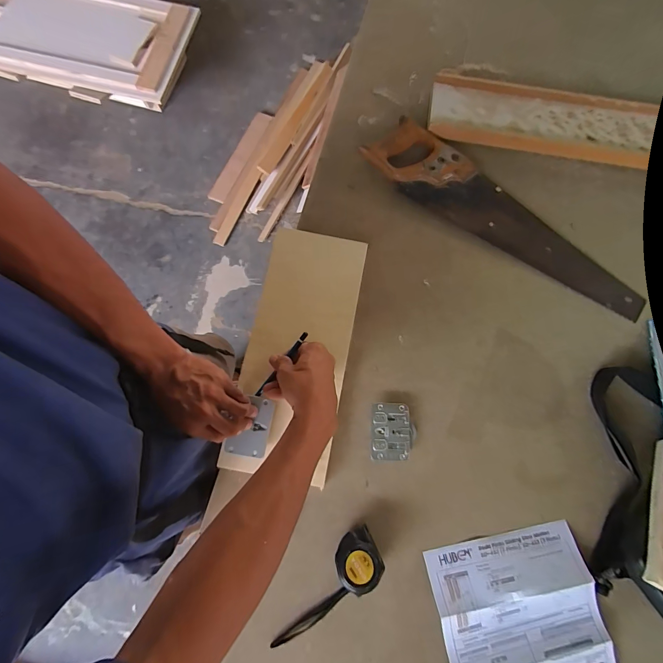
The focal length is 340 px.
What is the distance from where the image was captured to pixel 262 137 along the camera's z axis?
1464mm

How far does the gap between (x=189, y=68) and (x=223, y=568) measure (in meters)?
2.10

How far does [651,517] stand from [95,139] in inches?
82.90

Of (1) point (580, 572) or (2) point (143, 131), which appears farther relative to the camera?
(2) point (143, 131)

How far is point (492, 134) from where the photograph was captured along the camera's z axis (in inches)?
23.04

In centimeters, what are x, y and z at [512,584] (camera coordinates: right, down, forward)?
(23.5, 32.9, 44.6)

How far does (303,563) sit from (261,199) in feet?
4.24

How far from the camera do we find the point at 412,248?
0.56 meters

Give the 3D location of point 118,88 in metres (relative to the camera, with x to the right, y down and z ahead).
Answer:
(-0.822, -0.937, 1.308)

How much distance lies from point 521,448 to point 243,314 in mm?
1081

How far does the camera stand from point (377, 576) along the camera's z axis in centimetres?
42.8

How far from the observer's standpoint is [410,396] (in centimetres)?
52.2

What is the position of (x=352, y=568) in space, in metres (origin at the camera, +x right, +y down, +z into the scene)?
(0.026, 0.296, 0.428)

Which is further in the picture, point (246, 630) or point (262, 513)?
point (246, 630)

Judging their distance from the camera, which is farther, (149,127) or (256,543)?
(149,127)

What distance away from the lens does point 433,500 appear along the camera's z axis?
483 mm

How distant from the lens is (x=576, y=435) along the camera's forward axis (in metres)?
0.50

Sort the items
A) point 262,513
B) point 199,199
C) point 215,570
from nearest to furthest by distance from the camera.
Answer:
1. point 215,570
2. point 262,513
3. point 199,199

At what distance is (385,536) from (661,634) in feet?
1.28

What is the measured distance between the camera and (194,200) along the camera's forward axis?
144.9 cm

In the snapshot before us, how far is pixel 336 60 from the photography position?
1.45 m

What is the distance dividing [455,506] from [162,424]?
1.336ft

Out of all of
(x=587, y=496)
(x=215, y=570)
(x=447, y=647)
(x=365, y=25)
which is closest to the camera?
(x=215, y=570)
